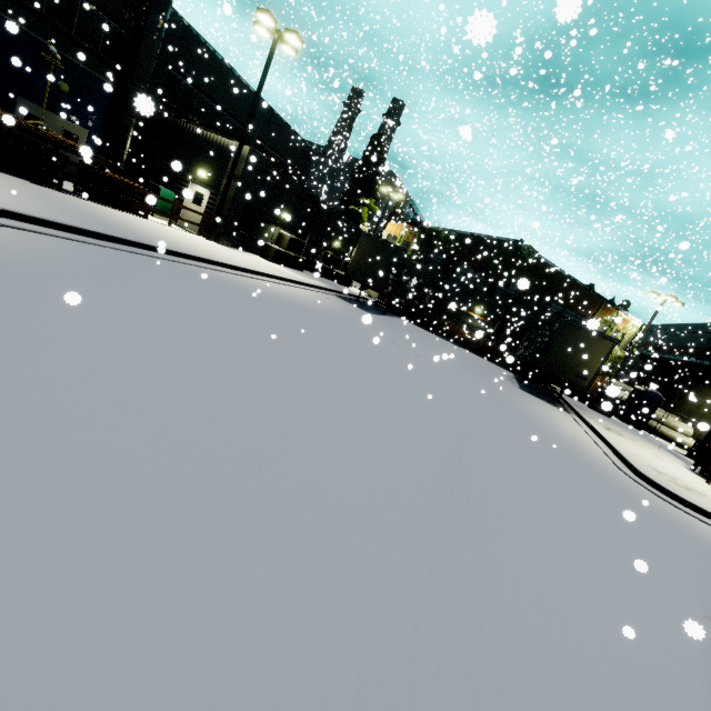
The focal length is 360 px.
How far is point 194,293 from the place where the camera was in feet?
28.5

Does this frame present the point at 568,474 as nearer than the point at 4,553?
No

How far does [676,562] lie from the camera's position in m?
6.04

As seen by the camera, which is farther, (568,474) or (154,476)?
(568,474)

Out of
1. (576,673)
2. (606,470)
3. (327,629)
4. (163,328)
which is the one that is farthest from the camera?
(606,470)

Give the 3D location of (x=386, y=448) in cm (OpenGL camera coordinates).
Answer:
(45, -138, -527)

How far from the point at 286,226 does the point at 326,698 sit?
78.5 ft

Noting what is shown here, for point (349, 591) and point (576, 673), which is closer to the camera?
point (349, 591)

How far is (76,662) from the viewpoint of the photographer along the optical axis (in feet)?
5.56

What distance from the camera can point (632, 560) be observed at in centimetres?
539

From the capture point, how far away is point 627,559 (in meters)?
5.34

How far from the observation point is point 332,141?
60000 millimetres

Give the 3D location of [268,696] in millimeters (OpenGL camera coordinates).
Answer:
(-465, -1816, -1896)

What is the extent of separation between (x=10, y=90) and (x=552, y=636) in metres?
24.9

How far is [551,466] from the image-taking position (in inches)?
322

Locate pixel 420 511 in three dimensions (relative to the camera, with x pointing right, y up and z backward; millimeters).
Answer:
(758, -1821, -4148)

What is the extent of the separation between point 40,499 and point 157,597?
1051 millimetres

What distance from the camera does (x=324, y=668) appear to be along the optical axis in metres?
2.14

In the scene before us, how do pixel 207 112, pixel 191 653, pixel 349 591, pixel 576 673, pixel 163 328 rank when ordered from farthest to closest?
1. pixel 207 112
2. pixel 163 328
3. pixel 576 673
4. pixel 349 591
5. pixel 191 653

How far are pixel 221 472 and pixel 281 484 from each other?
1.94 feet

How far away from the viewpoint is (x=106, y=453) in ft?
9.63

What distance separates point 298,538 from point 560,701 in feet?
7.42

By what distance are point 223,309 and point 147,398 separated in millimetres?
4972
